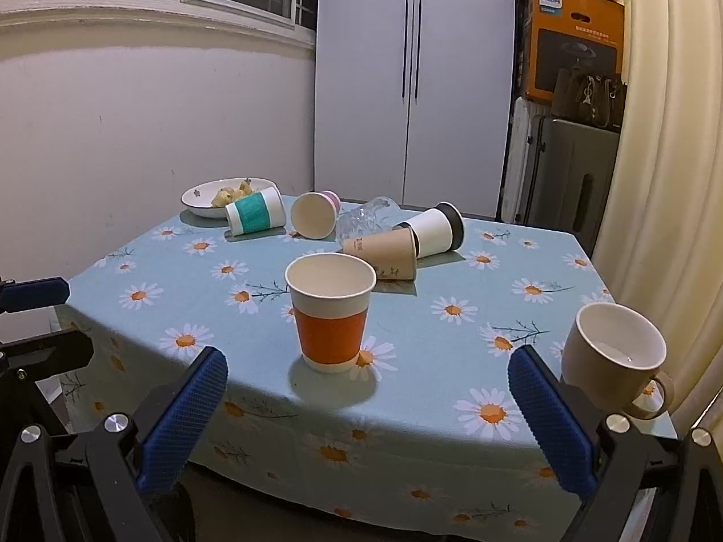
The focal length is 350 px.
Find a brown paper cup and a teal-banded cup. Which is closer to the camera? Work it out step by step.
Brown paper cup: at (390, 252), depth ~ 42.4 cm
Teal-banded cup: at (260, 211), depth ~ 55.3 cm
Compare the depths: 42.4 < 55.3
Closer: brown paper cup
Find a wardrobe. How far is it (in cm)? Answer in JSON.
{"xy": [415, 28], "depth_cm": 144.2}
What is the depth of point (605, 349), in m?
0.285
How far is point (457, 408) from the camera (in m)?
0.270
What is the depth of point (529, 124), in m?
1.335
